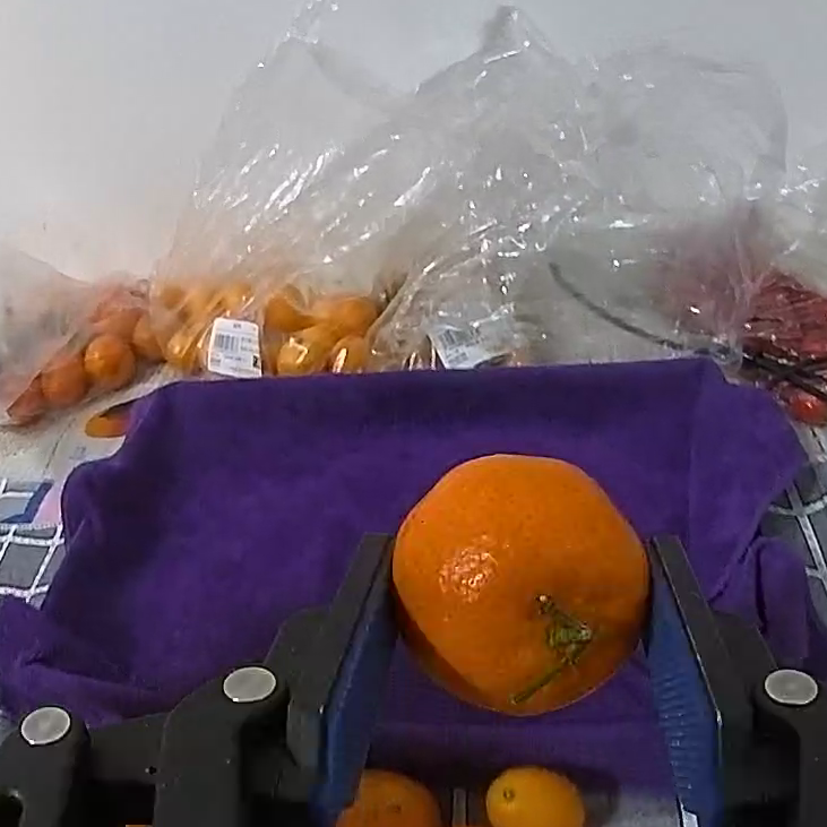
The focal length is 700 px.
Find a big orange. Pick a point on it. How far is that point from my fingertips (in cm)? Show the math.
Where the fingertips would meet: at (525, 569), depth ≈ 12.9 cm
Big orange: at (522, 585), depth ≈ 9.7 cm
Ahead = object depth − fingertip depth = 9.7 − 12.9 = -3.2 cm
Right of the fingertips ≈ -0.1 cm
Down from the fingertips ≈ -0.7 cm
Total distance = √(ahead² + right² + down²) = √((-3.2)² + (-0.1)² + (-0.7)²) = 3.3 cm
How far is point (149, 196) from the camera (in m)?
0.47
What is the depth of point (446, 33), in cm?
41.2
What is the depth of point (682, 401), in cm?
35.6
